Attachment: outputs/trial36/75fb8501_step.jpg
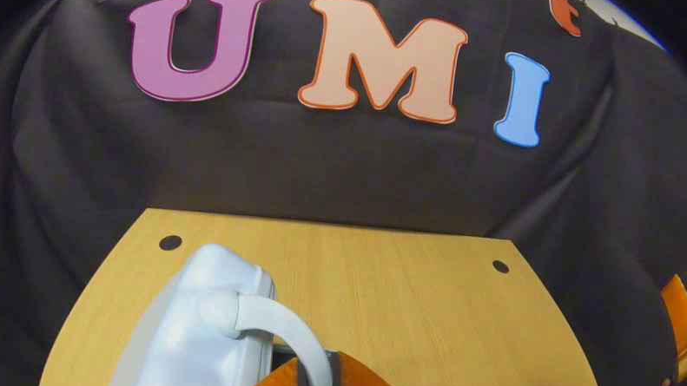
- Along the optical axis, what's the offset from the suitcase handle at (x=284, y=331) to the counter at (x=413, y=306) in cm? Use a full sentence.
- Behind the suitcase handle at (x=284, y=331), at a greater camera distance, sits the counter at (x=413, y=306), by 37.1 centimetres.
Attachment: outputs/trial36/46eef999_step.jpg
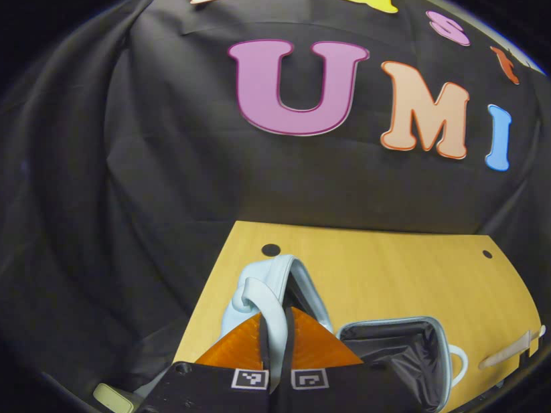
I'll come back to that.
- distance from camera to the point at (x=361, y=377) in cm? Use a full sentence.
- The distance from the camera to the point at (x=361, y=377) is 5.1 centimetres.
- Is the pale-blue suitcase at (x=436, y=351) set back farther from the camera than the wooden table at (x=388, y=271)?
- nope
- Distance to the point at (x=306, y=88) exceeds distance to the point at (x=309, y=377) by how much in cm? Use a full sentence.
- With the point at (x=309, y=377) set to zero depth, the point at (x=306, y=88) sits at 37.9 centimetres.
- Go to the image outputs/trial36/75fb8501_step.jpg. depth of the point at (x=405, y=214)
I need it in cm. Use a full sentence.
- The distance between the lens and the point at (x=405, y=214) is 70.0 centimetres.
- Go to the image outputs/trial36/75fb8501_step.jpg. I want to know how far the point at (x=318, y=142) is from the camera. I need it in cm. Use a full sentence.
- The camera's distance to the point at (x=318, y=142) comes out to 57.3 centimetres.
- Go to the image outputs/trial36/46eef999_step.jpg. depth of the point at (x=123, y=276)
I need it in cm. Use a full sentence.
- The point at (x=123, y=276) appears at a camera distance of 58.5 centimetres.
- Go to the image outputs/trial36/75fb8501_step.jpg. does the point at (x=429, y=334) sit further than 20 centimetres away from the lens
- yep
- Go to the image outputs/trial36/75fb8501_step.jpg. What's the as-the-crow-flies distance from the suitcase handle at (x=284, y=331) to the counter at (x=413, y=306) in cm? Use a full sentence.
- The distance separating the suitcase handle at (x=284, y=331) and the counter at (x=413, y=306) is roughly 44.2 centimetres.
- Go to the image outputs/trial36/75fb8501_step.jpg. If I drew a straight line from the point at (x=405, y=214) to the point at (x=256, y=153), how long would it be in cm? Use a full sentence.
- The actual distance between the point at (x=405, y=214) and the point at (x=256, y=153) is close to 40.0 centimetres.
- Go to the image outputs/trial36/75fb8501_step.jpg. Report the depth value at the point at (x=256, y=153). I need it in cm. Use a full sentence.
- The point at (x=256, y=153) appears at a camera distance of 56.8 centimetres.
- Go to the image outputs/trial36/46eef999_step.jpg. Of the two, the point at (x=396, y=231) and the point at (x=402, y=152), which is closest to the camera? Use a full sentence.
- Checking the point at (x=396, y=231) against the point at (x=402, y=152), the one with less depth is the point at (x=402, y=152).
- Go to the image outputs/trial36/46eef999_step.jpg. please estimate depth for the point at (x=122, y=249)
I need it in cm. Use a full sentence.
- The image puts the point at (x=122, y=249) at a depth of 58.2 centimetres.
